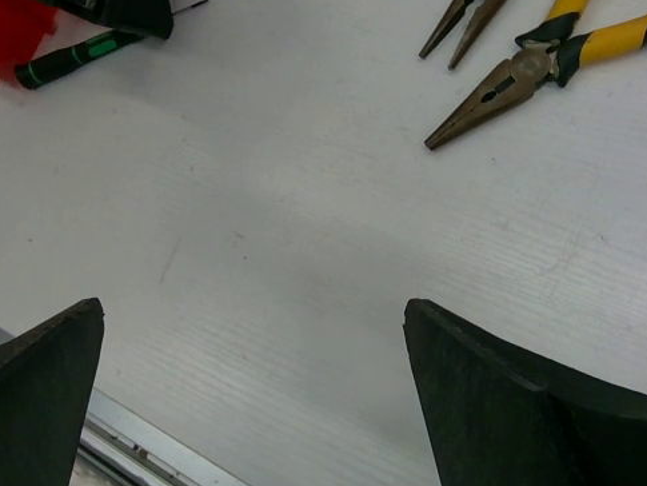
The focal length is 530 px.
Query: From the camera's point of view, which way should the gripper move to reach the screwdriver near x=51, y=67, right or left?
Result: left
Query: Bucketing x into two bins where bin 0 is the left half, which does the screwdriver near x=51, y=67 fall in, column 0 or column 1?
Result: column 0
